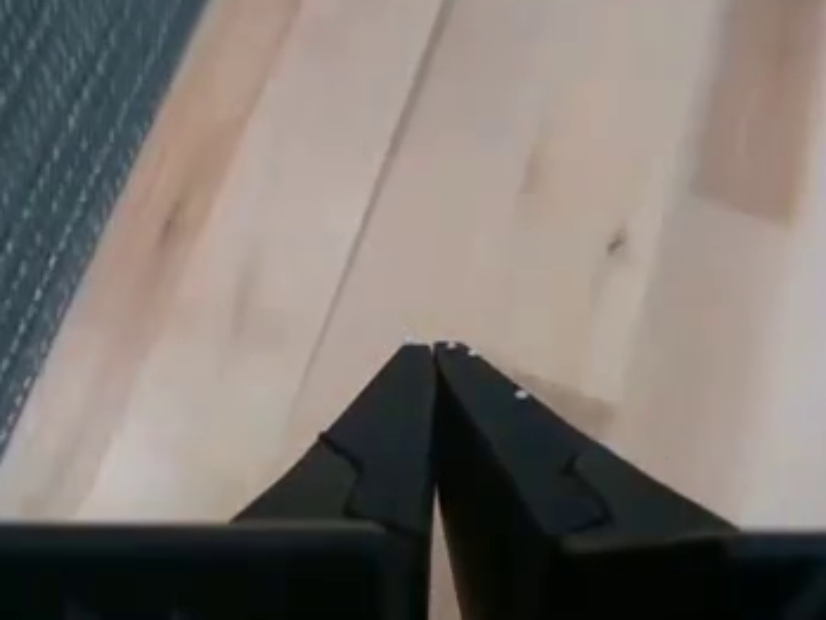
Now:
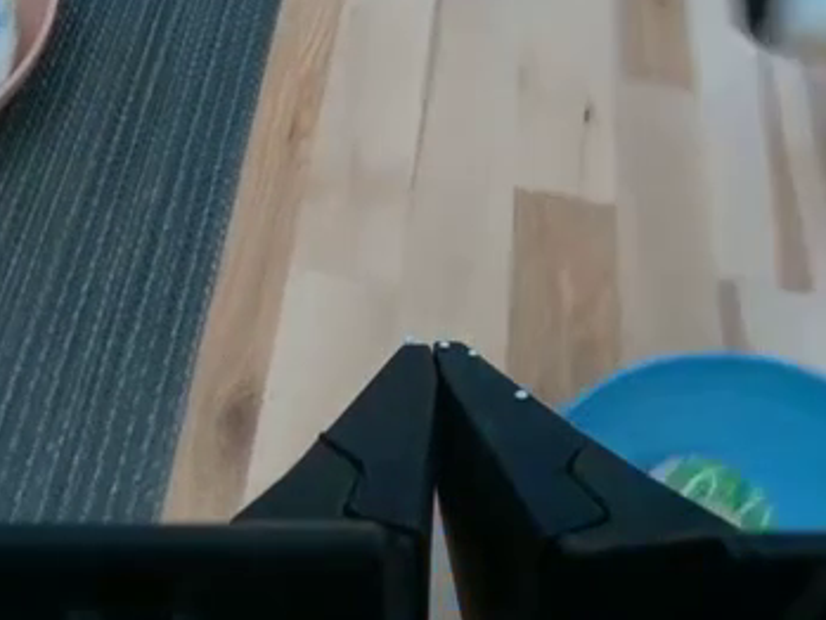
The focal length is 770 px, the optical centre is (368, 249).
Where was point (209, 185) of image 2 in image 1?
[33, 294]
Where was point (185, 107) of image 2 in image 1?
[29, 165]
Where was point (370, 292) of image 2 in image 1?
[217, 494]
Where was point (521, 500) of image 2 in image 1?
on the gripper
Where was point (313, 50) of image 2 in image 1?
[234, 91]
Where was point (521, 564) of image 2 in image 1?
on the gripper
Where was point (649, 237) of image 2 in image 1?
[652, 461]
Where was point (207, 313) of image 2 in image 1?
out of view
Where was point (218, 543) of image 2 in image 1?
on the gripper
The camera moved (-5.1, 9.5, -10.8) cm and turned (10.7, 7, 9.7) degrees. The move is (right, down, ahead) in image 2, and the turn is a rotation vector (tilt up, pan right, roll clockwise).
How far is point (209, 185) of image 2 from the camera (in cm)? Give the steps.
Same point in image 1: (33, 294)
Lens distortion: small
Without the rotation = (33, 294) rotated by (-10.7, -7, -9.7) degrees = (-74, 520)
Disparity in y = 520 - 185 = 335 px
Pixels from centre = 520 - 249 = 271 px
Depth = (focal length * move down - pixels from centre * move ahead) / disparity = (770 * 9.5 - 271 * (-10.8)) / 335 = (7315 - (-2926.8)) / 335 = 10241.8 / 335 = 30.6 cm
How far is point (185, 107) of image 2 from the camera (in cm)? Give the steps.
Same point in image 1: (29, 165)
Lens distortion: small
Without the rotation = (29, 165) rotated by (-10.7, -7, -9.7) degrees = (-89, 379)
Disparity in x = -89 - 185 = -274 px
Pixels from centre = -89 - 368 = -457 px
Depth = (focal length * move right - pixels from centre * move ahead) / disparity = (770 * (-5.1) - (-457) * (-10.8)) / (-274) = (-3927 - 4935.6) / (-274) = -8862.6 / (-274) = 32.3 cm
